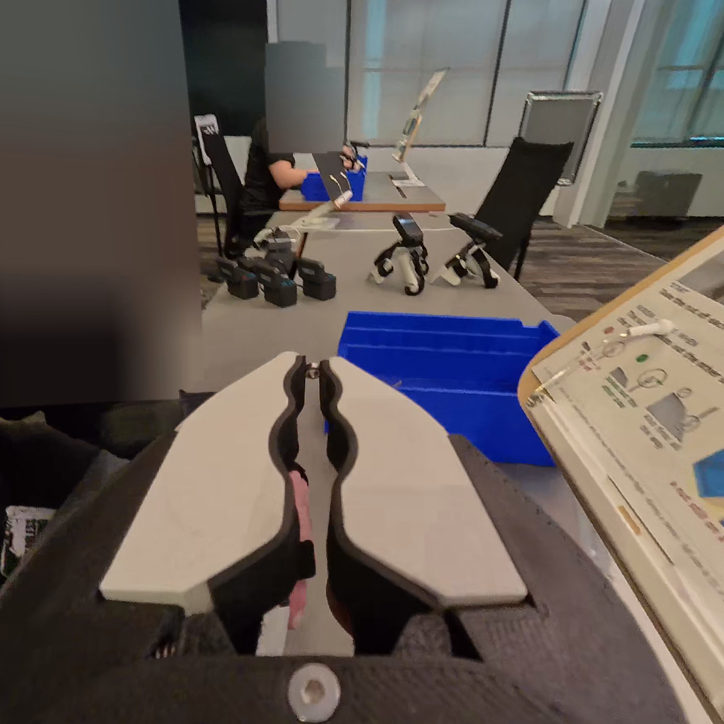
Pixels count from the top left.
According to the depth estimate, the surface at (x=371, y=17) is 4548 millimeters from the camera.
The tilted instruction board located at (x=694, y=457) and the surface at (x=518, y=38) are 5728 millimeters apart.
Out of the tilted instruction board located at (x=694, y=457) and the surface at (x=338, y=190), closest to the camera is the tilted instruction board located at (x=694, y=457).
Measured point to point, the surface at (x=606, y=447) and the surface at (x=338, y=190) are 1560 millimeters apart.
